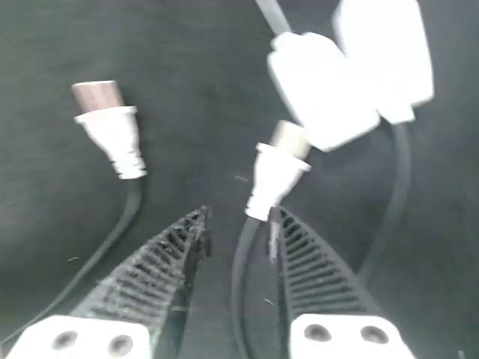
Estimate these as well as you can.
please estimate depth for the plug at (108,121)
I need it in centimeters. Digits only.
17.7
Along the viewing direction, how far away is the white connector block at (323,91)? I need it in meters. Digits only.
0.164
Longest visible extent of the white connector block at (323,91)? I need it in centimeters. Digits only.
6.6
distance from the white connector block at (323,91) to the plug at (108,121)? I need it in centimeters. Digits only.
11.0
